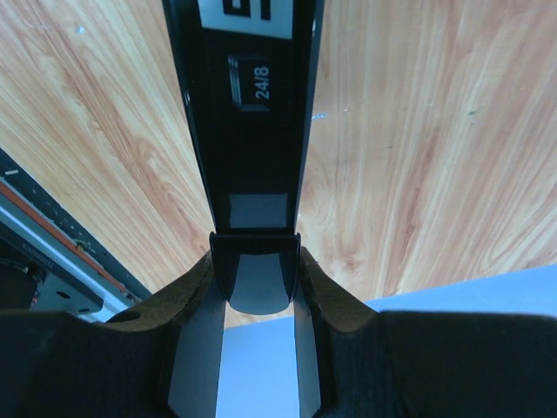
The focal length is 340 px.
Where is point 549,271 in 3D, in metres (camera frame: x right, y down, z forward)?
(0.408, 0.096, 0.500)

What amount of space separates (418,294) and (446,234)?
0.141 metres

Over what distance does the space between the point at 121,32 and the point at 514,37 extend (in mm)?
200

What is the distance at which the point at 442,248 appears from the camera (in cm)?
34.8

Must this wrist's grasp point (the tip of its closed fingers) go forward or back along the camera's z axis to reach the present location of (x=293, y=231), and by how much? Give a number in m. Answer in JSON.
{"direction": "back", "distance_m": 0.041}

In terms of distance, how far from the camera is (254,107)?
0.076 m

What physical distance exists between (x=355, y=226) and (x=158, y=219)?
16.3 cm

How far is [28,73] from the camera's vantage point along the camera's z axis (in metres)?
0.161

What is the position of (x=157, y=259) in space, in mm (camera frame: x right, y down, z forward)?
(-104, 46, 295)

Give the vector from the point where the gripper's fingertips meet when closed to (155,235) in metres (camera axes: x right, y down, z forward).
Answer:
(-0.090, 0.003, 0.120)

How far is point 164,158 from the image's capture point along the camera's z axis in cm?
21.1

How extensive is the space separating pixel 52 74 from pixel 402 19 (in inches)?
6.80

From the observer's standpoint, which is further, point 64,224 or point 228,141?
point 64,224

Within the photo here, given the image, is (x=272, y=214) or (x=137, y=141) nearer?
(x=272, y=214)

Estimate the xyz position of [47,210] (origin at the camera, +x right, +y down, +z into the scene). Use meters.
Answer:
(-0.179, 0.003, 0.262)

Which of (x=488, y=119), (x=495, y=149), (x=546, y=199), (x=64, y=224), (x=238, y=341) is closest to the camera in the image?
(x=238, y=341)

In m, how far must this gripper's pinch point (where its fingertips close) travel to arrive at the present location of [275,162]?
0.069

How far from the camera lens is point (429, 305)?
0.474 metres

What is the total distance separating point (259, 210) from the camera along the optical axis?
10.0 centimetres

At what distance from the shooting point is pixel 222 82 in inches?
2.78

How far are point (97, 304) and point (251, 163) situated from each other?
1.042 ft

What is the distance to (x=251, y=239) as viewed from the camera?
10.7 centimetres

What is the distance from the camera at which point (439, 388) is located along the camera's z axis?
1.21 inches

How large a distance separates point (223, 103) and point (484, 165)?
25.0 centimetres

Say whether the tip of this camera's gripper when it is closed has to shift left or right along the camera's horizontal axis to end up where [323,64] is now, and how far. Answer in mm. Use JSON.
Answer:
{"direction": "right", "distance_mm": 31}

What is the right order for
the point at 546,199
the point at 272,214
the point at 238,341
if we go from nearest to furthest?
the point at 238,341, the point at 272,214, the point at 546,199

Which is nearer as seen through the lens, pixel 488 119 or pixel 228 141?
pixel 228 141
